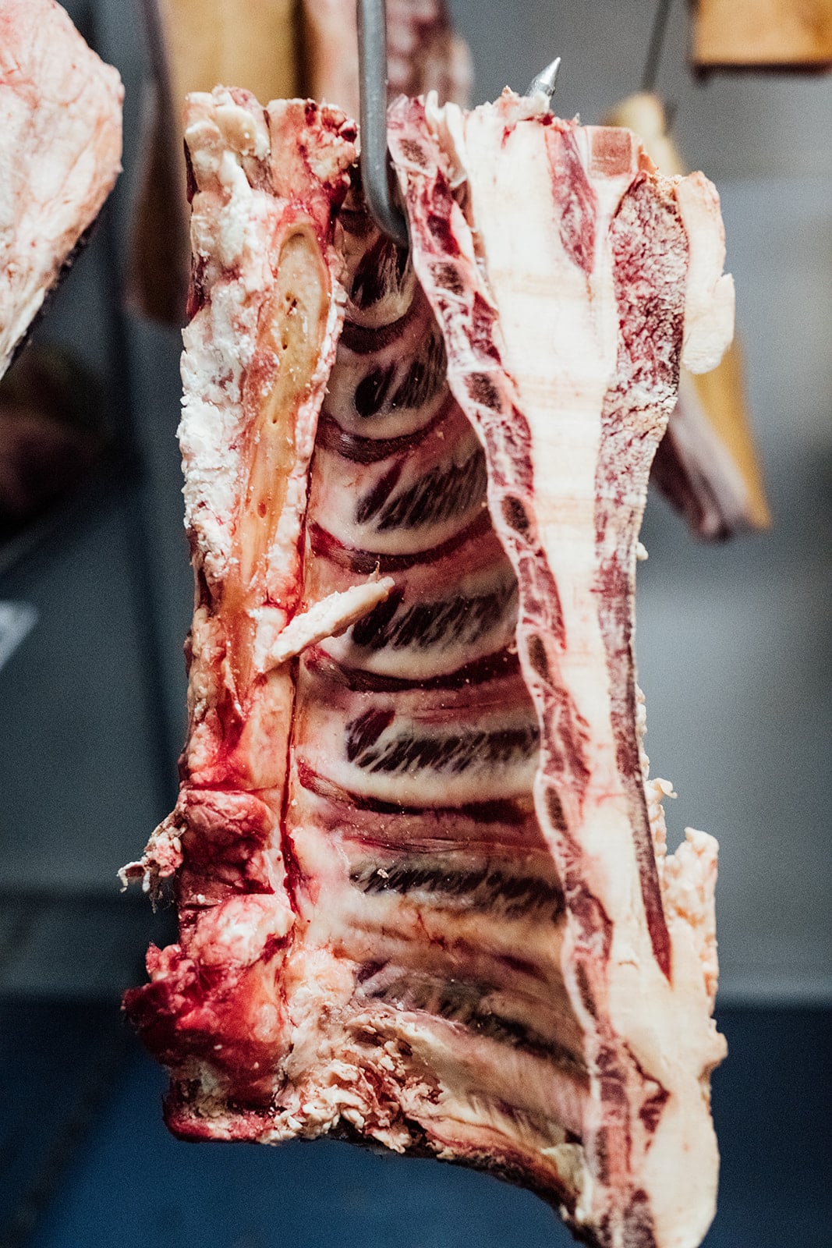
<question>What distance separates point (621, 173) from the hanging meat in background seen at (706, 399)?
a: 10.8 inches b: 5.0 inches c: 23.1 inches</question>
<answer>c</answer>
<question>Between point (621, 173) and the hanging meat in background seen at (706, 399), what's closest to the camera?
a: the hanging meat in background seen at (706, 399) b: point (621, 173)</question>
<answer>b</answer>
<question>Where along the depth axis is point (19, 513), counting from the camera?
a: 48.5 inches b: 104.9 inches c: 32.9 inches d: 71.3 inches</question>
<answer>a</answer>
